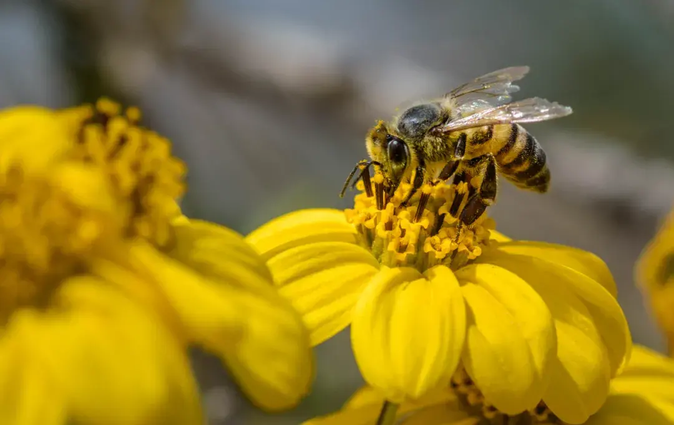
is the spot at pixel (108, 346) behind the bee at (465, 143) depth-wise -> no
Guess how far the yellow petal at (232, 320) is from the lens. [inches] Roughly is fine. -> 2 inches
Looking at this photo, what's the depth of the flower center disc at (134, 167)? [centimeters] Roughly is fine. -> 5 centimeters
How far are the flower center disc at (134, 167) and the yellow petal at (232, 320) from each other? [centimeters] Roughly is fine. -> 1 centimeter
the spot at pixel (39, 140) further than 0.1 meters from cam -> no
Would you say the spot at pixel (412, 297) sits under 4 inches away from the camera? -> yes
